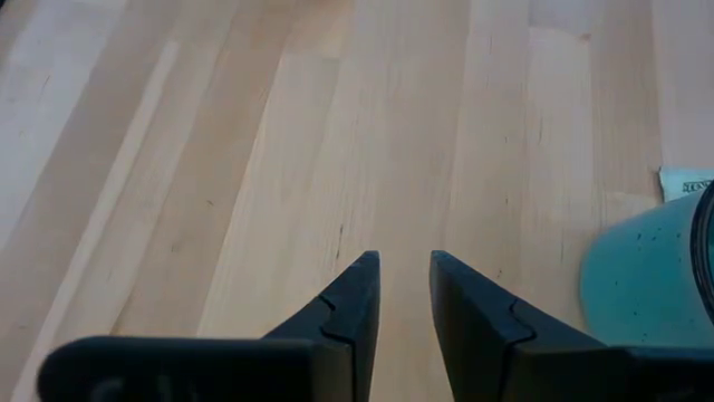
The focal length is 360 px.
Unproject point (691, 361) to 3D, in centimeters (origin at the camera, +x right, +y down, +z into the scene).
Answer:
(3.1, 1.5, 3.3)

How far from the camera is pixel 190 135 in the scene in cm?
26.7

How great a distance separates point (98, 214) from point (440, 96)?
260mm

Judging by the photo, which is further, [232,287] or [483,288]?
[232,287]

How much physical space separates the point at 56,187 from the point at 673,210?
14.59 inches

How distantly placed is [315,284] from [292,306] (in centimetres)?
1.9

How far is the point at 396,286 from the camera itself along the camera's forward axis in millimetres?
230

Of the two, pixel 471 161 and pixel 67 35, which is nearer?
pixel 471 161

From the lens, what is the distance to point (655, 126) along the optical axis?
10.55 inches

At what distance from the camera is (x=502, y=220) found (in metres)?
0.244

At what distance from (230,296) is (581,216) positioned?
24.0 centimetres

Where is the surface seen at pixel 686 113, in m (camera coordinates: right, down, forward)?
(0.248, -0.069, 0.272)

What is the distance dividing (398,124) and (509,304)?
214 mm

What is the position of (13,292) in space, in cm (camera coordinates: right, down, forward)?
(-22.0, 5.6, 22.8)

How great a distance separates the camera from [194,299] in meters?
0.227

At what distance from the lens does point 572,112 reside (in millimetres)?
272

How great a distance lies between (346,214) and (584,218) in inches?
6.39

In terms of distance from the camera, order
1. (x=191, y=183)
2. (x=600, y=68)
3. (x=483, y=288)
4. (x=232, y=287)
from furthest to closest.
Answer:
1. (x=600, y=68)
2. (x=191, y=183)
3. (x=232, y=287)
4. (x=483, y=288)

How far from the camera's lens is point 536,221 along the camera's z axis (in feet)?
0.800

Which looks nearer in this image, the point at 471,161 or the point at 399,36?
the point at 471,161

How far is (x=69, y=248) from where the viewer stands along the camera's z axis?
23.7 centimetres

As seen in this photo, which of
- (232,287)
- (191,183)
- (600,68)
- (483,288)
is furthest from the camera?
(600,68)

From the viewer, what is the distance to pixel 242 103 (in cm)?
27.7
